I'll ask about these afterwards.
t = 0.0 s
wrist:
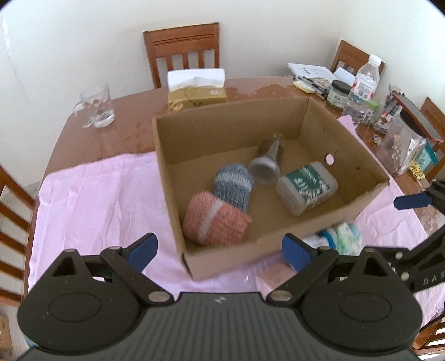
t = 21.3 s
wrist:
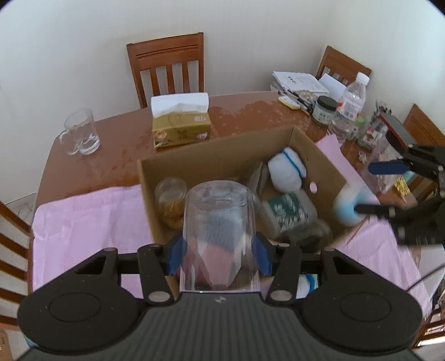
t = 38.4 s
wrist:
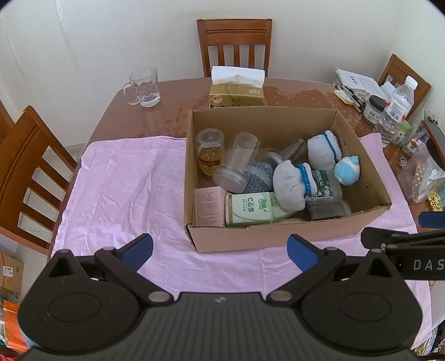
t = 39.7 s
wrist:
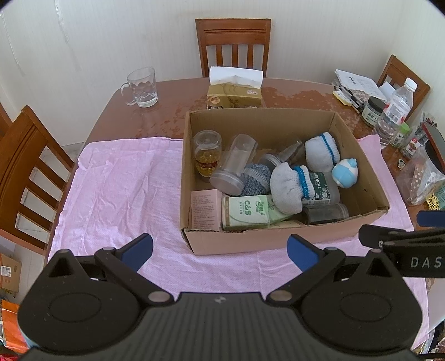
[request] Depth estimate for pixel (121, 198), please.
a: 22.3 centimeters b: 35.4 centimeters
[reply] b
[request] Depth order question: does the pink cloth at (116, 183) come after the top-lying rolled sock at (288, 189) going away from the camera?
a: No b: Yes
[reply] b
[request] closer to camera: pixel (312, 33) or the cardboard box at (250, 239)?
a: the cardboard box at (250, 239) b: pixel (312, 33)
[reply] a
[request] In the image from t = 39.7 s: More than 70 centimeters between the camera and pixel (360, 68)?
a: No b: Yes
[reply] b
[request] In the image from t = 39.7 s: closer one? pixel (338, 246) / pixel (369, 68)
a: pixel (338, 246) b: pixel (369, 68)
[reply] a
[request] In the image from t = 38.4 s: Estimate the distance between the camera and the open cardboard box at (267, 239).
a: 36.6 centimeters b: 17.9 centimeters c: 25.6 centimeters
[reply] c
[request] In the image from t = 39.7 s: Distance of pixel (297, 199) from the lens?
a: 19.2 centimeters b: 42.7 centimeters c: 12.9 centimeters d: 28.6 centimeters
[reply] d
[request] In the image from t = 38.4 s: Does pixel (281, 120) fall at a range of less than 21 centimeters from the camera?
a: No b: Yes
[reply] a
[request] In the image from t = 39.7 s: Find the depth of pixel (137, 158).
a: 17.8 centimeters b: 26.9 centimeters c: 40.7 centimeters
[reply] c
